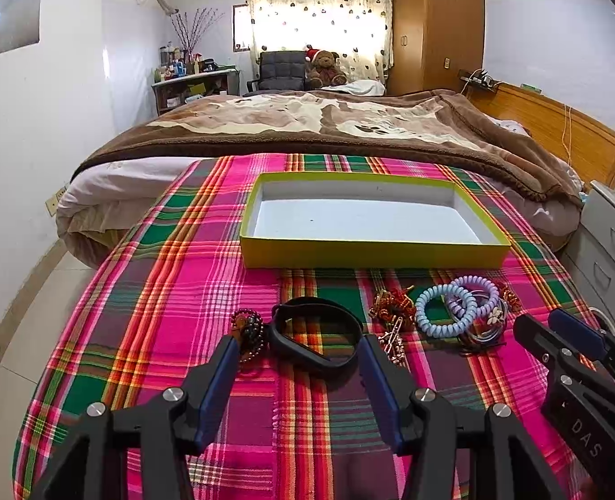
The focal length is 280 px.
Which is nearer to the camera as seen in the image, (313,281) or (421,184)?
(313,281)

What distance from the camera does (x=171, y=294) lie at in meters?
0.215

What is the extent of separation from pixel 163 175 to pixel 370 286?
537 mm

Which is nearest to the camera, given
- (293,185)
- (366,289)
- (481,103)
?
(366,289)

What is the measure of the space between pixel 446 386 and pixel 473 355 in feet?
0.132

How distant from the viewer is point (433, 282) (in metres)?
0.237

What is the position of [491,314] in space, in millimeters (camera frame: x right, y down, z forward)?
(153, 50, 186)

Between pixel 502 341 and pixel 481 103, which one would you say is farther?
pixel 481 103

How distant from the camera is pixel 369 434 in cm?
13.3

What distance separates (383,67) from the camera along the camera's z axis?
215.3 centimetres

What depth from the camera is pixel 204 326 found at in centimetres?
19.2

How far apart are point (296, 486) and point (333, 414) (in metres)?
0.051

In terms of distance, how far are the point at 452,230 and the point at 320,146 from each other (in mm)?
388

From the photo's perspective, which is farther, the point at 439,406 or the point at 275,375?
the point at 275,375

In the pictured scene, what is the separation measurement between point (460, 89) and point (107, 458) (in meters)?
2.390

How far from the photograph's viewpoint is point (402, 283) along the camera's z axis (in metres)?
0.235

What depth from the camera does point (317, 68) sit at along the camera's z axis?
7.000ft

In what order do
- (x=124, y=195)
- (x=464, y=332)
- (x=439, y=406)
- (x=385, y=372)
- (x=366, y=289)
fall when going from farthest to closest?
(x=124, y=195) → (x=366, y=289) → (x=464, y=332) → (x=385, y=372) → (x=439, y=406)

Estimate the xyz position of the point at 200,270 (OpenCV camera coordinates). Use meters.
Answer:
(-0.099, 0.018, 0.239)

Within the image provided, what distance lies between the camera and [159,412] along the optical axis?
60mm

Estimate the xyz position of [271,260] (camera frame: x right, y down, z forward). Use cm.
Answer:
(-3.1, 0.9, 23.9)

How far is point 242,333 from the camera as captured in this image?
0.560 ft

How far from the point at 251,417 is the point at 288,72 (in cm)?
262.5
